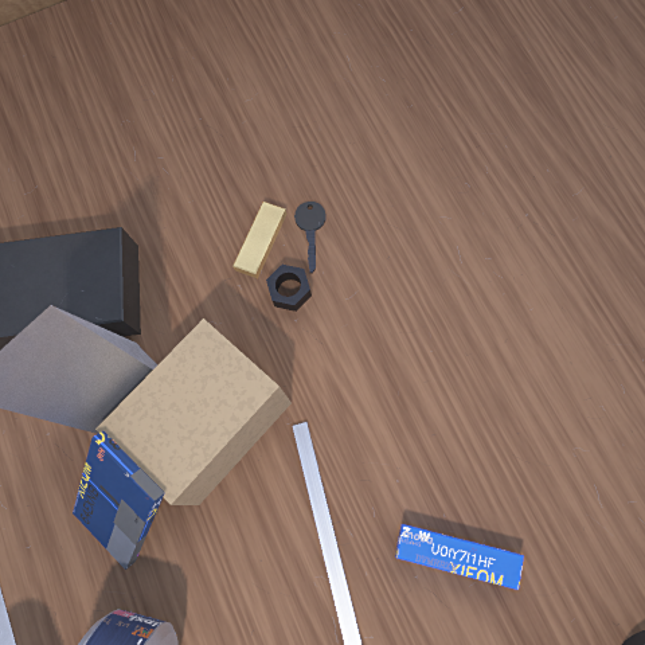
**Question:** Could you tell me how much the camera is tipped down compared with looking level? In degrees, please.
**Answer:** 73°

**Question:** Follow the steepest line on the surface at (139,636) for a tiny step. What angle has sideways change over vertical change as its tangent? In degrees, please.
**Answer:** 24°

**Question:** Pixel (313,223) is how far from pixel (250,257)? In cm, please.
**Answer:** 5.0 cm

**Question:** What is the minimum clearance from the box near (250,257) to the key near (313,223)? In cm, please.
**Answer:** 0.6 cm

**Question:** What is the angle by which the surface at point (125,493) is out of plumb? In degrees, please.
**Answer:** 40°

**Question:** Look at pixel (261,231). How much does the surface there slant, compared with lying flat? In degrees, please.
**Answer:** 0°

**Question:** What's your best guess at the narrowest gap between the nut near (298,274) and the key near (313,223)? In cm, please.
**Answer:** 0.3 cm

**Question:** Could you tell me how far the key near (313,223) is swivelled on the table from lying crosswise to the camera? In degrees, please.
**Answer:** 80°

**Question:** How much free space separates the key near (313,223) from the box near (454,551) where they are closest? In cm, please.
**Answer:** 16.9 cm

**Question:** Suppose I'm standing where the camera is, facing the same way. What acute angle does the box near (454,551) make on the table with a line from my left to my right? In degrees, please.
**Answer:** 14°

